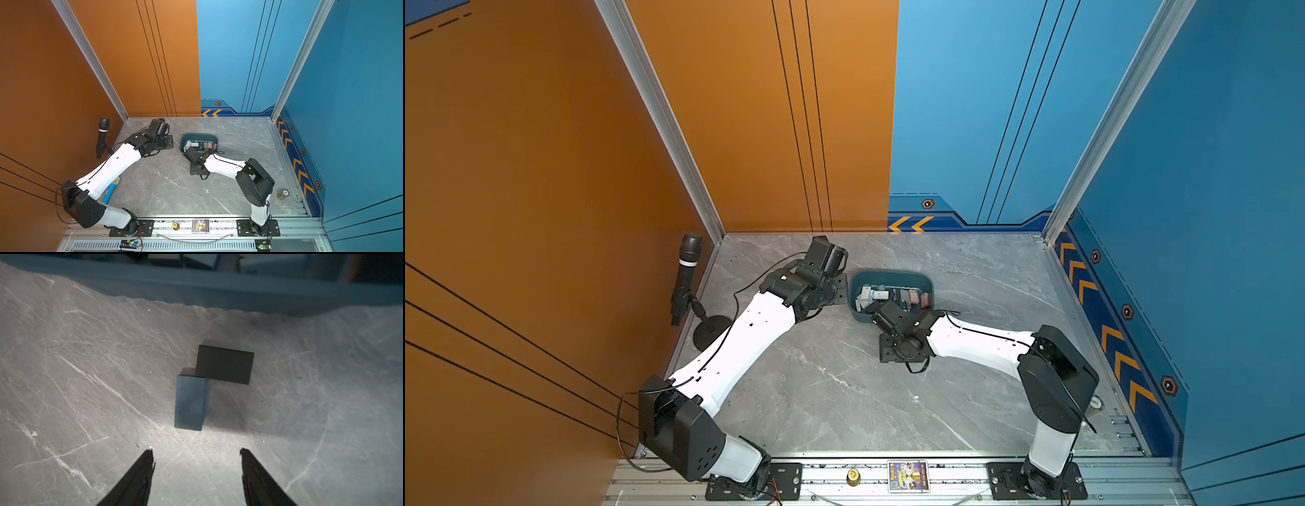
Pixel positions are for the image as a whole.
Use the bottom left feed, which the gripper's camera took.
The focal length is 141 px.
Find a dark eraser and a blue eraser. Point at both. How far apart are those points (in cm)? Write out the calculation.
Dark eraser: pixel (224, 364), depth ~ 11.4 cm
Blue eraser: pixel (190, 402), depth ~ 12.0 cm
Offset in the image plane ~ 4.1 cm
Depth offset = 12.0 - 11.4 = 0.6 cm
Total distance = sqrt(offset in the image plane**2 + depth offset**2) = sqrt(4.1**2 + 0.6**2) = 4.1 cm
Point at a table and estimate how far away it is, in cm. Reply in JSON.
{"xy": [87, 363], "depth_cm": 14.0}
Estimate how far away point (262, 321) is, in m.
0.116
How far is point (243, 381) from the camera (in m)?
0.113
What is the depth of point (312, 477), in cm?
12.4
